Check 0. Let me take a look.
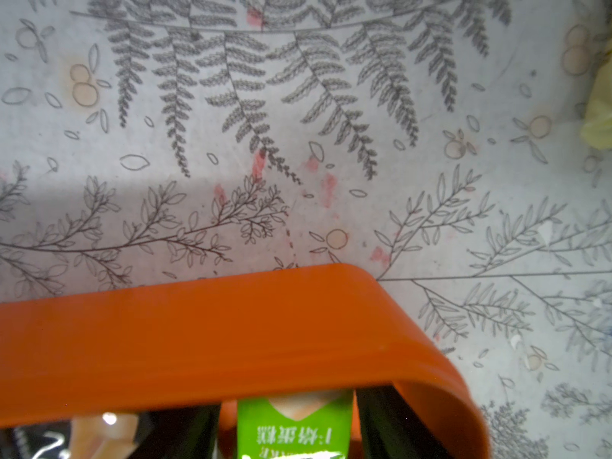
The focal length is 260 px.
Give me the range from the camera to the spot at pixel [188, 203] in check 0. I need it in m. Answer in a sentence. I'd say 0.098 meters.
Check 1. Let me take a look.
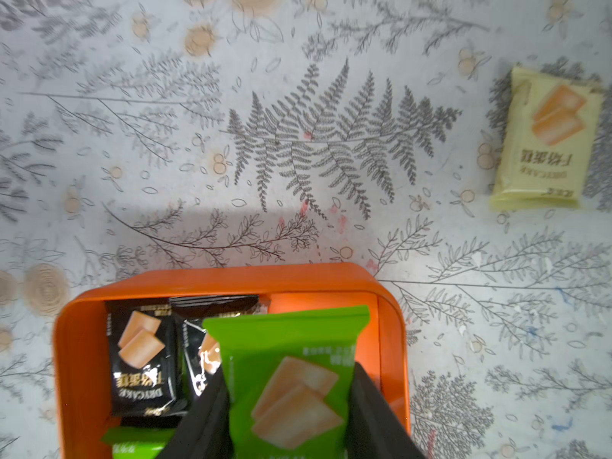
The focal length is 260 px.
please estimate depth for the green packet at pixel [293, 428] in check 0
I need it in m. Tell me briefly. About 0.083 meters.
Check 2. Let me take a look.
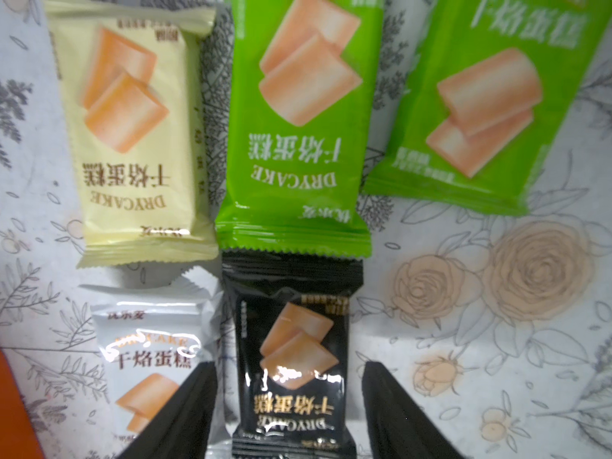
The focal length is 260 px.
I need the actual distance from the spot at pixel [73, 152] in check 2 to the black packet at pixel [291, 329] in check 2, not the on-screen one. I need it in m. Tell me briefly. roughly 0.096 meters
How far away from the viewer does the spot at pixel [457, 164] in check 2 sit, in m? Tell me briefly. Roughly 0.083 meters.
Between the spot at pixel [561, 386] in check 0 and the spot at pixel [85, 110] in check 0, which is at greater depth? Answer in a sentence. It would be the spot at pixel [561, 386] in check 0.
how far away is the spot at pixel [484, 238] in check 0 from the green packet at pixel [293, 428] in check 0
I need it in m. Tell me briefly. Looks like 0.101 meters.
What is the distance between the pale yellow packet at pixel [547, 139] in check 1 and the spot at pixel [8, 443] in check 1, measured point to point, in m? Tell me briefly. Roughly 0.438 meters in a straight line.
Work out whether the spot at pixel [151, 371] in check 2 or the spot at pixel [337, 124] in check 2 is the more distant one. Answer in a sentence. It would be the spot at pixel [151, 371] in check 2.
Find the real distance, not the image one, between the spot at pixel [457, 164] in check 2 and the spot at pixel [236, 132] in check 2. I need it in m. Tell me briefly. Somewhere around 0.069 meters.
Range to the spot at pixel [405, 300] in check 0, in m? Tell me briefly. Close to 0.114 meters.
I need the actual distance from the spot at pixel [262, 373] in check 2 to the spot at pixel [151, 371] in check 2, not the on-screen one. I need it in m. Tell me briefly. About 0.045 meters apart.
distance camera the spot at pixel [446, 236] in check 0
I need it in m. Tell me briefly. Somewhere near 0.111 meters.
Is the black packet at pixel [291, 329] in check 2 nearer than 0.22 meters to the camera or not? yes
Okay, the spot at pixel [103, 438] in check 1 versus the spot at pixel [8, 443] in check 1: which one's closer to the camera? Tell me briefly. Going with the spot at pixel [103, 438] in check 1.
